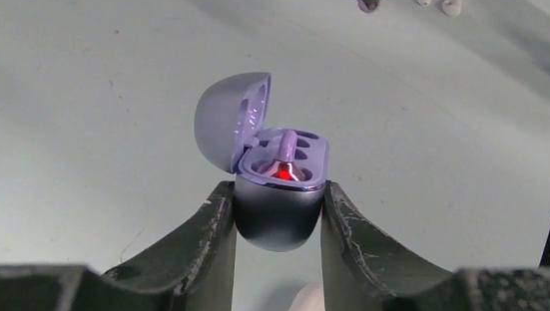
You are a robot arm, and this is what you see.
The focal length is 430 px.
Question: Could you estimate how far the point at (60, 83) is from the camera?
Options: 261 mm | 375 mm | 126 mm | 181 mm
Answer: 375 mm

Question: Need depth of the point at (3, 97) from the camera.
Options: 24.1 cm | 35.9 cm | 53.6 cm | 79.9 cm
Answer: 35.9 cm

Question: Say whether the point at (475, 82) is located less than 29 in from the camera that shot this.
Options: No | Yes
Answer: Yes

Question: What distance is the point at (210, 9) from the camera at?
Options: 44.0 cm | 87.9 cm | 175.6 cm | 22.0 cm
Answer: 44.0 cm

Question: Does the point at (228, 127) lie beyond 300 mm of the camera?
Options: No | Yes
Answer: No

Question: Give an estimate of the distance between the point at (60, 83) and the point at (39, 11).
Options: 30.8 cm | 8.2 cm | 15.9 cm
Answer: 8.2 cm

